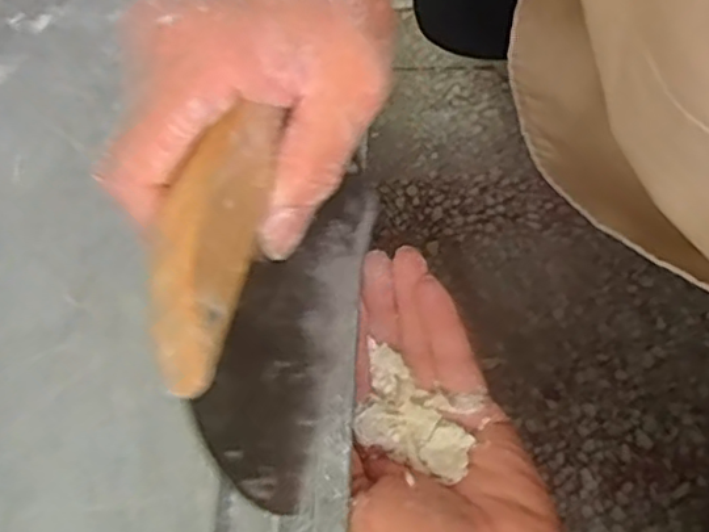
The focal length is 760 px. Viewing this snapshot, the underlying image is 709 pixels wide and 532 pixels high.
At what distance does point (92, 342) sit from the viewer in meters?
0.36

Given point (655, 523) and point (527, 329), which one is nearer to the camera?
point (655, 523)

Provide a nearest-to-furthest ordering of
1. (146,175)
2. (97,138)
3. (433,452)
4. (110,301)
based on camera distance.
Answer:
1. (146,175)
2. (433,452)
3. (110,301)
4. (97,138)

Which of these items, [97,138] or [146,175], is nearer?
[146,175]

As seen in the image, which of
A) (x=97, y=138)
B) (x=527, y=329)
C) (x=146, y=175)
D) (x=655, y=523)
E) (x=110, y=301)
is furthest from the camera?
(x=527, y=329)

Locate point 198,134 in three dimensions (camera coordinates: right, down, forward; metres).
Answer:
(-0.046, -0.038, 0.222)

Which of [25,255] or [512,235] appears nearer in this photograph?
[25,255]

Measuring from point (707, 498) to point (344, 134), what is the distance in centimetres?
47.5

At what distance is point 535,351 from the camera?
24.77 inches

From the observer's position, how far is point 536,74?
40.4 cm

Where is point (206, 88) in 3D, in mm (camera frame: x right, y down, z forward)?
(-42, -51, 217)

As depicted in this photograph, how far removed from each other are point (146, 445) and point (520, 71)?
10.46 inches

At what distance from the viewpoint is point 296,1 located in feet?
0.76

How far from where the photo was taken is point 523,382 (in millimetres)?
619

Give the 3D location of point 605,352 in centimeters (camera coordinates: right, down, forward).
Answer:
(20.9, 7.2, 62.6)

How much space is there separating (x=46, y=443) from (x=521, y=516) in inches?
8.27

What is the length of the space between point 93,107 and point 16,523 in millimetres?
219

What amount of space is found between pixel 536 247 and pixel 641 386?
0.478ft

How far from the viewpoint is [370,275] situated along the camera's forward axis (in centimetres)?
34.7

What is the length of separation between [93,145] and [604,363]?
432 mm

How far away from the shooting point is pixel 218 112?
0.734ft

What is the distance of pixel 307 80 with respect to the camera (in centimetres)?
23.9

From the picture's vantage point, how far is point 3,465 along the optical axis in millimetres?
336
